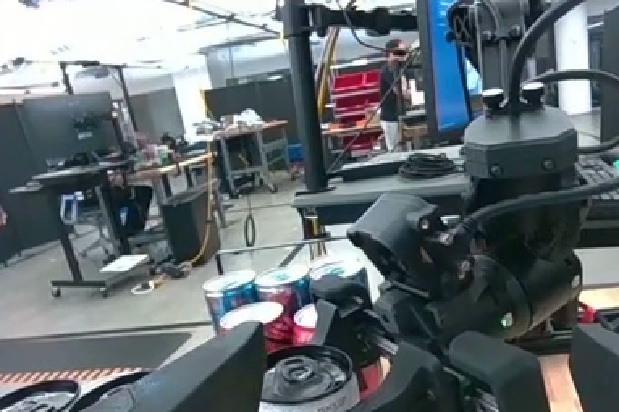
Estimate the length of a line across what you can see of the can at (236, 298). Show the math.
Actual span ≈ 4.9 cm
Opposite edges: (207, 308), (255, 292)
Apparent span = √((255 - 207)² + (308 - 292)²) = 51 px
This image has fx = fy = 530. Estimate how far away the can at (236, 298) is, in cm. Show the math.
Distance = focal length × actual span / apparent span = 530 × 4.9 / 51 = 50.9 cm
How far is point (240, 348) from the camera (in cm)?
9.1
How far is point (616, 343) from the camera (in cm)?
9.4
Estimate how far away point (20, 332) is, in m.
3.498
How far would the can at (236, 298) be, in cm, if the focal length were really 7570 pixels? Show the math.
Distance = focal length × actual span / apparent span = 7570 × 4.9 / 51 = 727.3 cm
